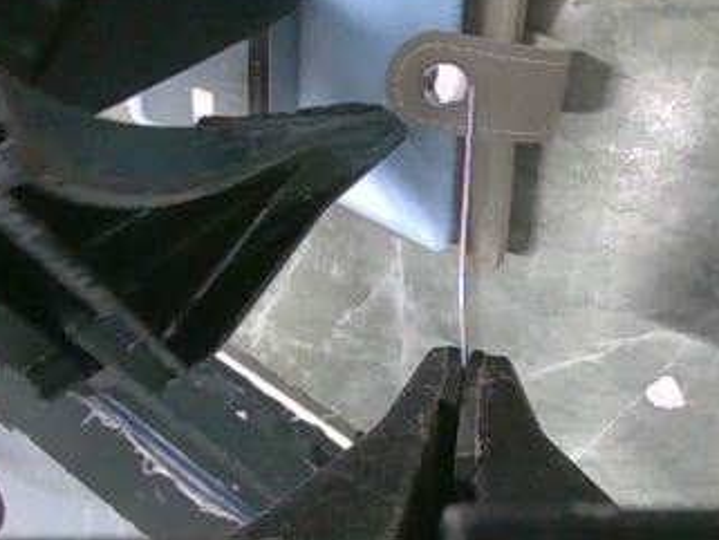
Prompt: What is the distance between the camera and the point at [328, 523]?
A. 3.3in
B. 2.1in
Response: A

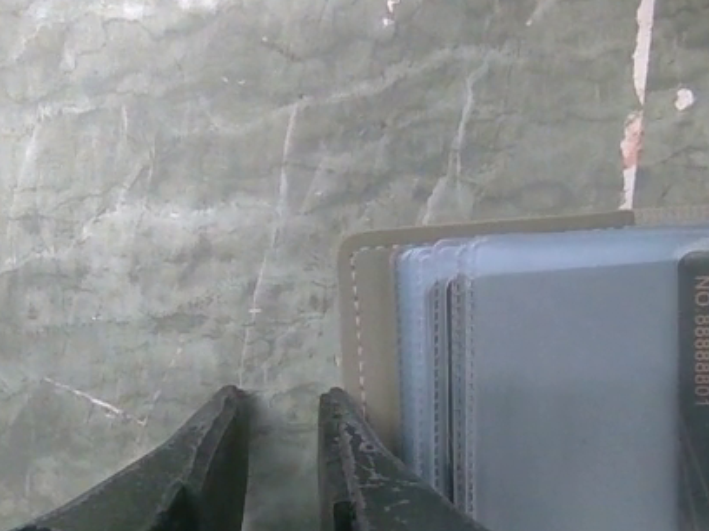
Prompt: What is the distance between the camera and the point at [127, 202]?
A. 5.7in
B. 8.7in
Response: A

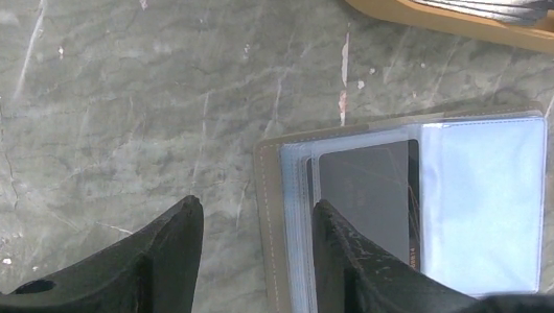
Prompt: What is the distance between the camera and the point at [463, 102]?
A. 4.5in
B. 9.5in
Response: B

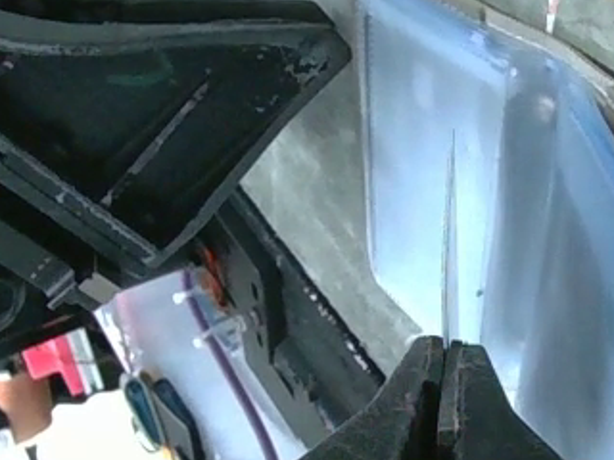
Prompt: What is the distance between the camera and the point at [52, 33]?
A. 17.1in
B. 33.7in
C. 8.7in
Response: C

